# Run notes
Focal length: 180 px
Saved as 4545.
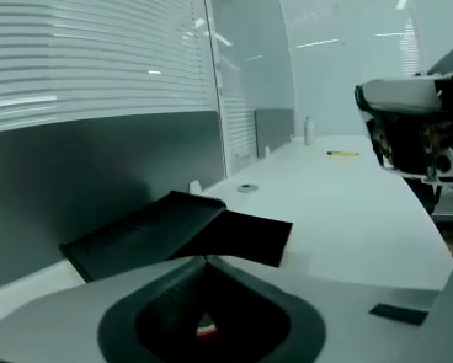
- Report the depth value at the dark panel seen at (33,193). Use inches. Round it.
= 8
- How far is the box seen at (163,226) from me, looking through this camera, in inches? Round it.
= 11
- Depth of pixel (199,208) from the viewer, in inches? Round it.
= 13
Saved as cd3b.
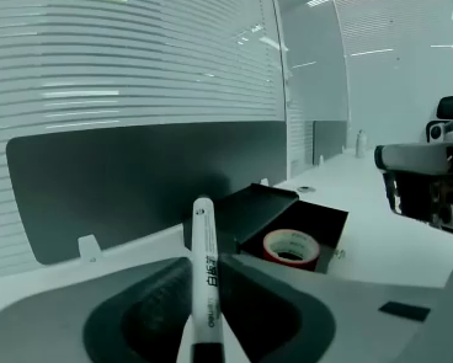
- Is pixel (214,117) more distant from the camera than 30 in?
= No
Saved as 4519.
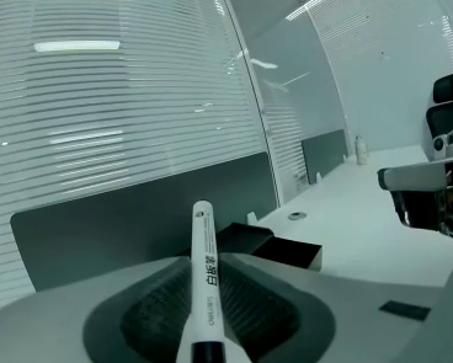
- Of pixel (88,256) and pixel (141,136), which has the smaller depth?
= pixel (88,256)
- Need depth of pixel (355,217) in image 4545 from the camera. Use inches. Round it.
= 14
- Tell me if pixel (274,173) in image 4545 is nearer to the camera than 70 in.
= Yes
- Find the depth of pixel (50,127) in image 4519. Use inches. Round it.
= 12
